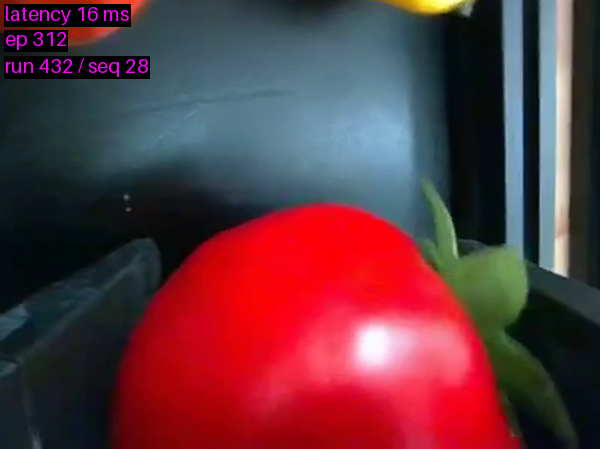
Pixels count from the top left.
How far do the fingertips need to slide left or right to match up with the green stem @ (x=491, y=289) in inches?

1in to the right, roughly.

